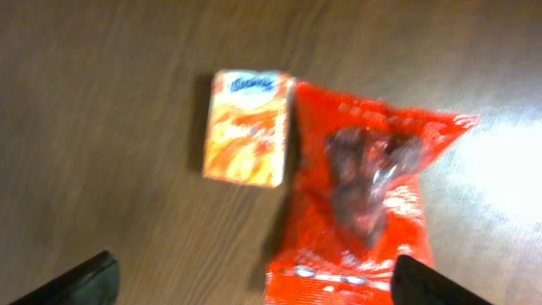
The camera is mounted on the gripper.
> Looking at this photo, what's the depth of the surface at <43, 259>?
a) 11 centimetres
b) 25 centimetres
b
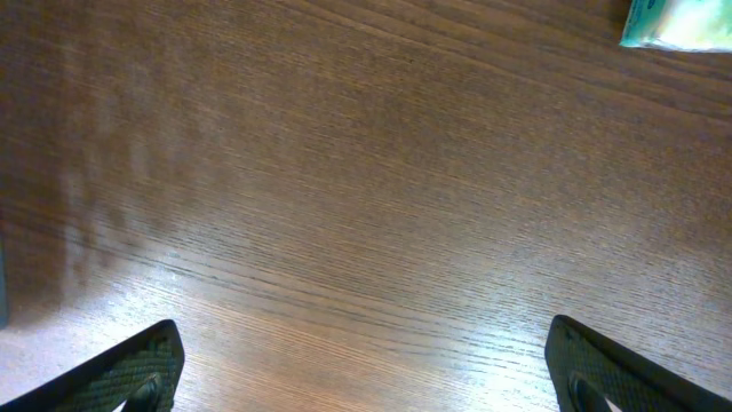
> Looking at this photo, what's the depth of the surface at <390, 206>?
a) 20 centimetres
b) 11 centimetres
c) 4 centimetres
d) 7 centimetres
a
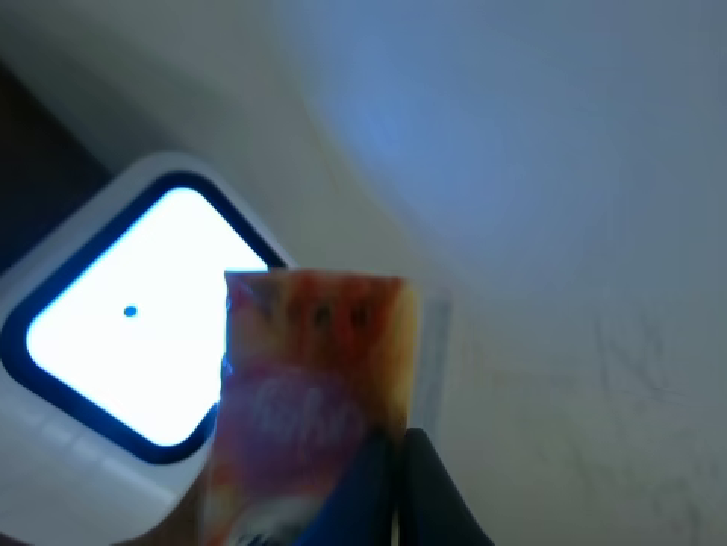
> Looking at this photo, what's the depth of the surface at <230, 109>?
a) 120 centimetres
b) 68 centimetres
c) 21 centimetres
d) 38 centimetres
c
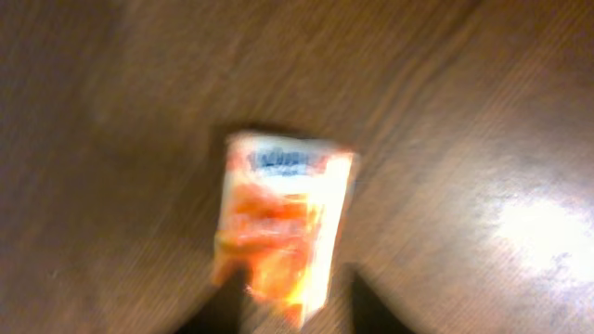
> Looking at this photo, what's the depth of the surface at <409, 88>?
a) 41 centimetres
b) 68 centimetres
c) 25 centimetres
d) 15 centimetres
d
